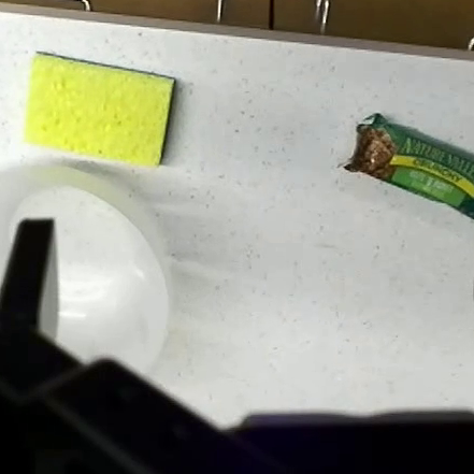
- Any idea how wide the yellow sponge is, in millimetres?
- Approximately 72 mm.
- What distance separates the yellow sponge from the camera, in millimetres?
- Roughly 611 mm from the viewpoint.
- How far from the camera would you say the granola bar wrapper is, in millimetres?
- About 595 mm from the camera.
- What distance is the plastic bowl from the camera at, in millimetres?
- 673 mm or so.
